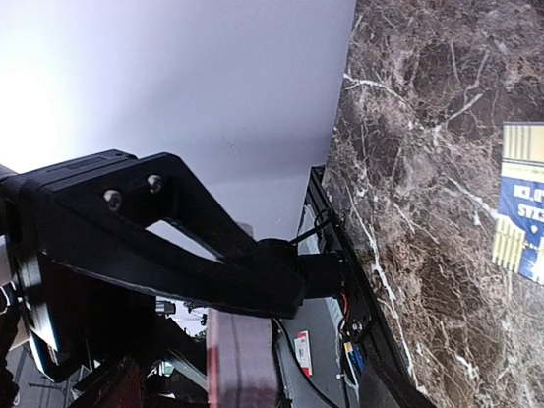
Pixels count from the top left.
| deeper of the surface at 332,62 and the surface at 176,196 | the surface at 332,62 |
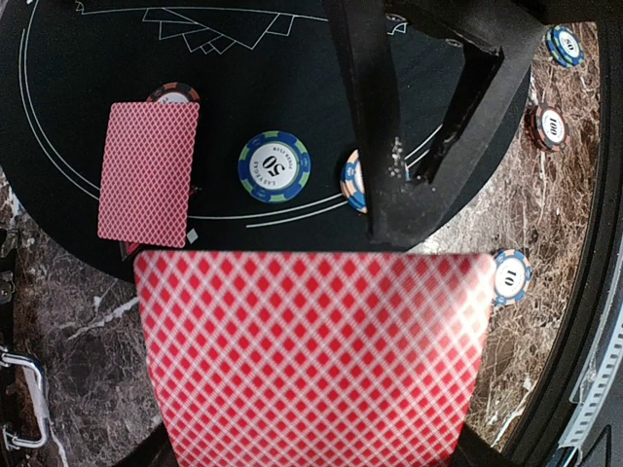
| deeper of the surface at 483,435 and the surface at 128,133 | the surface at 483,435 |
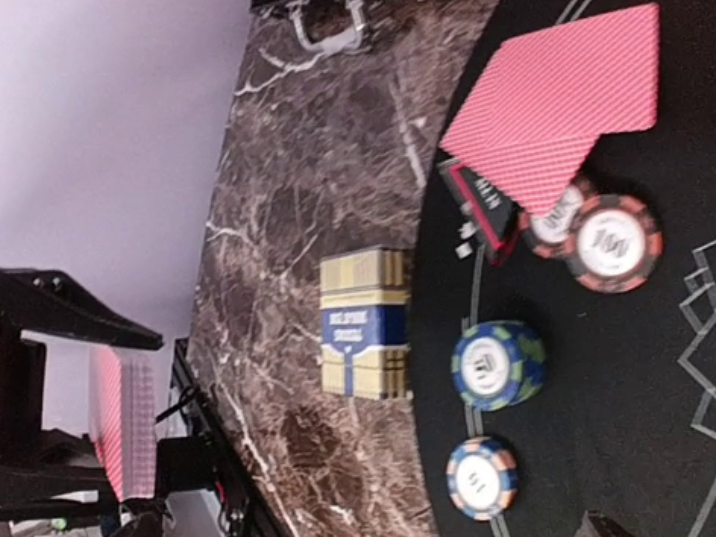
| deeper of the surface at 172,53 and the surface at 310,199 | the surface at 172,53 |
